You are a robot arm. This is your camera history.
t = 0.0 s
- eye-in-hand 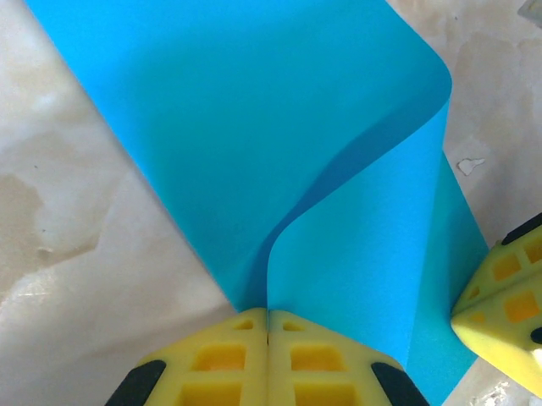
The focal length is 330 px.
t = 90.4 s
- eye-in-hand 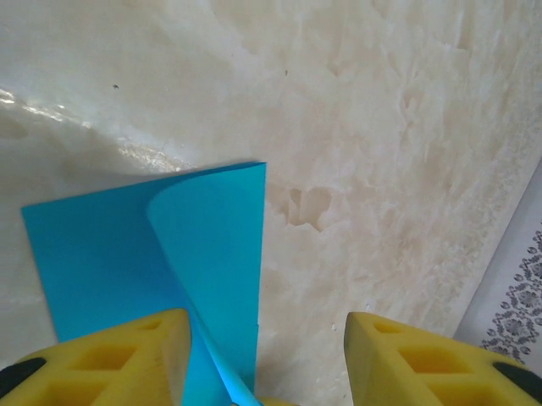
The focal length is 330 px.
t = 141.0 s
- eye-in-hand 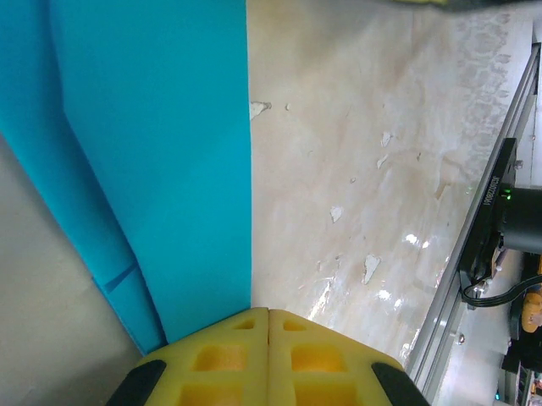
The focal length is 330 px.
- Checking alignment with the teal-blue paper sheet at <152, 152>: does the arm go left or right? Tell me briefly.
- For alignment with the teal-blue paper sheet at <152, 152>, the direction of travel is left.
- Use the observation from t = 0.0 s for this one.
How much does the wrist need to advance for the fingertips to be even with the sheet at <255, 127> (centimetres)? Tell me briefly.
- Looking down the gripper's axis, the fingertips are behind the sheet at <255, 127> by 2.7 cm.
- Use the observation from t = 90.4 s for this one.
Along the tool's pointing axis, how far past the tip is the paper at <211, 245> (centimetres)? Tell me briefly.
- The gripper's remaining advance to be level with the paper at <211, 245> is 6.3 cm.
